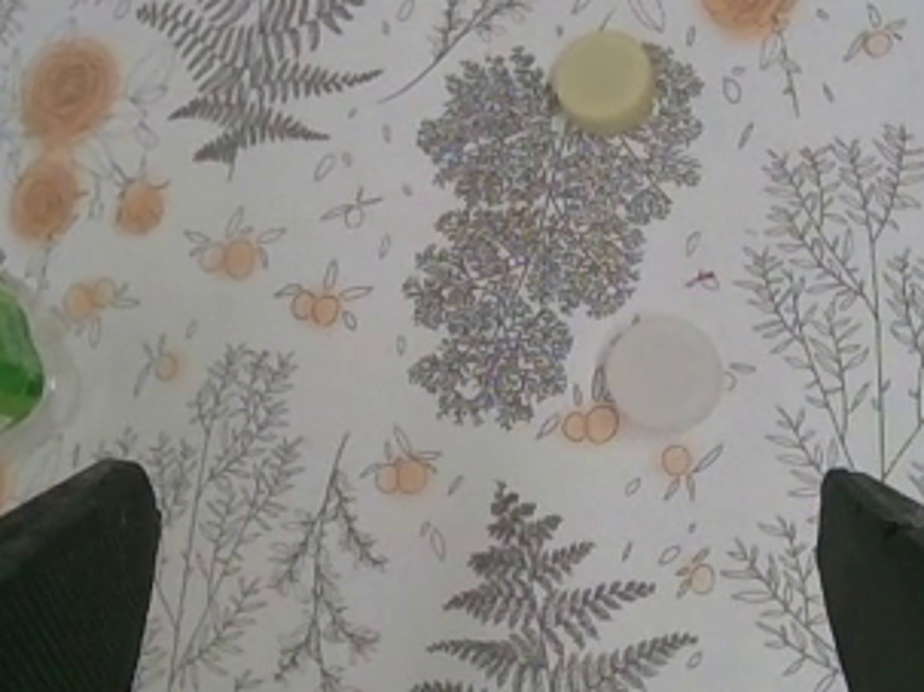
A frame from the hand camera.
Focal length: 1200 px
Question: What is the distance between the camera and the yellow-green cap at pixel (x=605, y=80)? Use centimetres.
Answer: 36.3 centimetres.

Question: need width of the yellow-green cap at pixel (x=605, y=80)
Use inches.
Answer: 1.2 inches.

